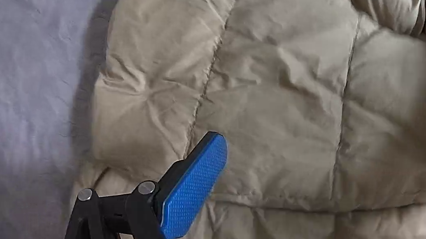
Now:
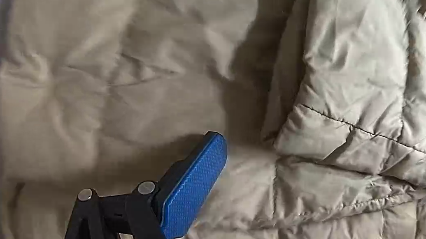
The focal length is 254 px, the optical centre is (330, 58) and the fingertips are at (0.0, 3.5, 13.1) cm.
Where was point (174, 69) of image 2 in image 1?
[254, 79]
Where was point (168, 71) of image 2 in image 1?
[250, 81]
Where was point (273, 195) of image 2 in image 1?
[332, 179]
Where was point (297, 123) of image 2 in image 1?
[353, 119]
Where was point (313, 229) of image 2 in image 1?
[366, 216]
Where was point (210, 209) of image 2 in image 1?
[278, 187]
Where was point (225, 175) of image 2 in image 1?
[293, 160]
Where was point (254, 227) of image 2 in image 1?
[314, 208]
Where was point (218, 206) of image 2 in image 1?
[285, 185]
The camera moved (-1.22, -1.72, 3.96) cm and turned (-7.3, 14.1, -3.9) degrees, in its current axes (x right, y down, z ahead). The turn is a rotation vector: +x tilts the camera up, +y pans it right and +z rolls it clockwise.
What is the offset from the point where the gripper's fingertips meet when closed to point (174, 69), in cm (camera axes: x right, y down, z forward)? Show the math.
Match in image 1: (254, 79)
Lens distortion: large, but it has little effect on this depth
Corrected for the turn = (254, 79) rotated by (7.3, -14.1, 3.9) degrees = (179, 39)
Shift in y = 39 - 69 = -30 px
Pixels from centre = 39 - 58 = -19 px
Depth = (focal length * move down - pixels from centre * move ahead) / shift = (254 * (-1.72) - (-19) * 3.96) / (-30) = (-436.88 - (-75.24)) / (-30) = -361.64 / (-30) = 12.1 cm
Right of the camera: about -8.6 cm
Down from the camera: about 0.6 cm
From the fingertips = (right, down, depth) - fingertips = (-8.6, 0.6, 12.1) - (0.0, 3.5, 13.1) = (-8.6, -2.9, -1.0) cm
Between the fingers? no
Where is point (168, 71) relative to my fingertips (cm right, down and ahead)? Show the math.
Match in image 1: (250, 81)
Lens distortion: large, but it has little effect on this depth
Corrected for the turn = (250, 81) rotated by (7.3, -14.1, 3.9) degrees = (174, 41)
Shift in y = 41 - 71 = -30 px
Pixels from centre = 41 - 58 = -17 px
Depth = (focal length * move down - pixels from centre * move ahead) / shift = (254 * (-1.72) - (-17) * 3.96) / (-30) = (-436.88 - (-67.32)) / (-30) = -369.56 / (-30) = 12.3 cm
Right of the camera: about -9.2 cm
Down from the camera: about 0.7 cm
From the fingertips = (right, down, depth) - fingertips = (-9.2, 0.7, 12.3) - (0.0, 3.5, 13.1) = (-9.2, -2.8, -0.8) cm
Between the fingers? no
